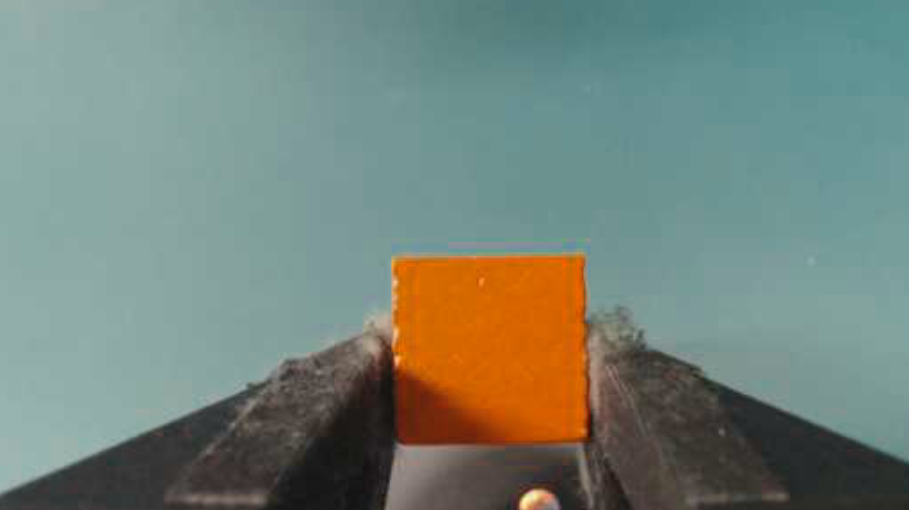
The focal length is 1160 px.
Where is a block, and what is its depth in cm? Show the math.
Pixel: (491, 358)
Edge pixels: (394, 351), (584, 348)
Size in pixels = √((584 - 394)² + (351 - 348)²) = 190 px
True size ≈ 2.5 cm
Distance = focal length × true size / size in pixels = 1160 × 2.5 / 190 = 15.3 cm
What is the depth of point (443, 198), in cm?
32.3
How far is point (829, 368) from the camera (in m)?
0.323
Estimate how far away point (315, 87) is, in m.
0.323
